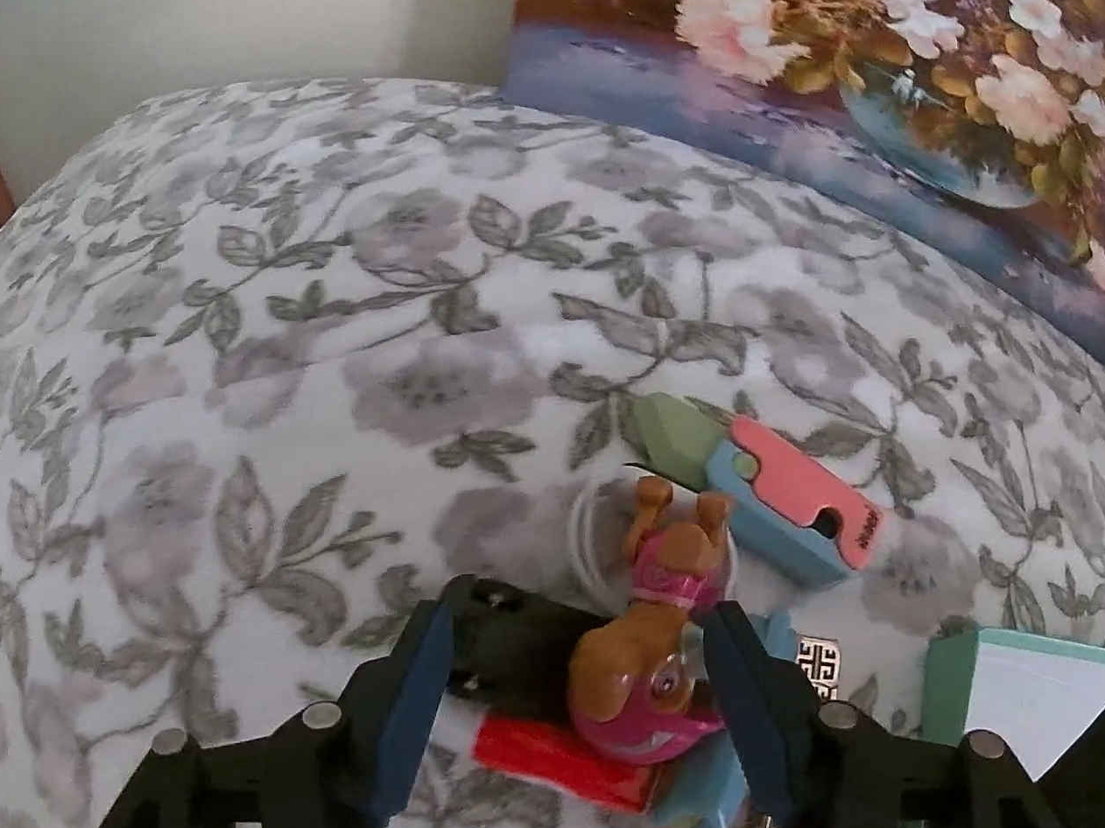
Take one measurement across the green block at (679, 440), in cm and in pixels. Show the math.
True size ≈ 3.3 cm
Edges: (629, 422), (712, 453)
Apparent size = √((712 - 629)² + (453 - 422)²) = 89 px
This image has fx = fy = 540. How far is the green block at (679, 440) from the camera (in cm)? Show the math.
Distance = focal length × true size / apparent size = 540 × 3.3 / 89 = 20.0 cm
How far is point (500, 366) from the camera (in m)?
0.212
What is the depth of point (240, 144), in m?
0.293
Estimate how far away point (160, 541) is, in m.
0.165
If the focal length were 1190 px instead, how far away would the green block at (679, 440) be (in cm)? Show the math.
Distance = focal length × true size / apparent size = 1190 × 3.3 / 89 = 44.1 cm
